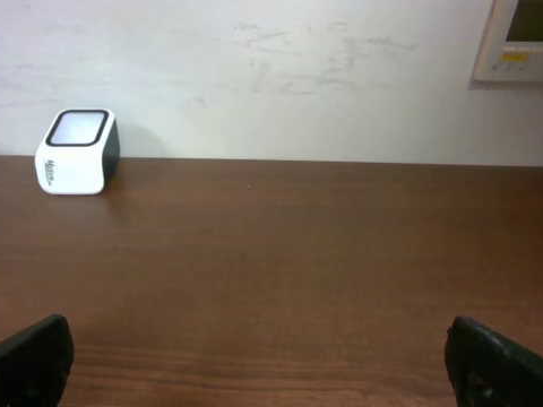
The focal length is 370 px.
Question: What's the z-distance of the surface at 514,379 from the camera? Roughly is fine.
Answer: 3 inches

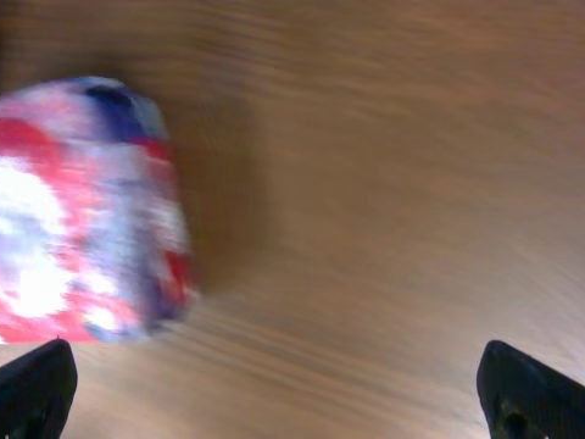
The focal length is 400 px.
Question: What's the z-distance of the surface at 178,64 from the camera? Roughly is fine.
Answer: 8 inches

